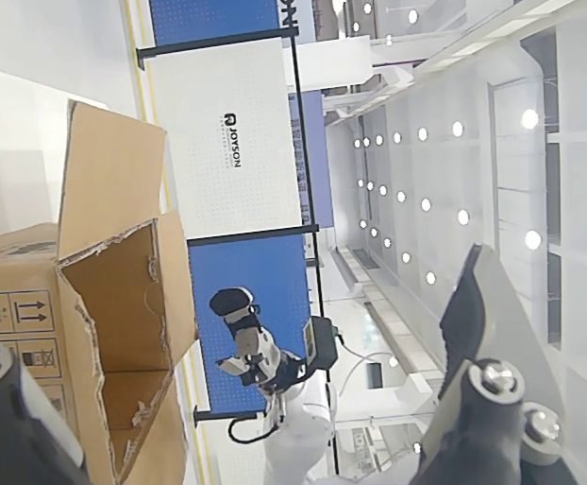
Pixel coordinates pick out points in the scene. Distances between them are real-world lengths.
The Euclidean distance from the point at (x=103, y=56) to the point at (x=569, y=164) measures 4.11 metres.
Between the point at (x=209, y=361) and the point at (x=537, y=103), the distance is 4.04 metres.
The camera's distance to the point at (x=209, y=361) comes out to 3.68 metres.
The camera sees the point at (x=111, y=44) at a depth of 2.62 metres.
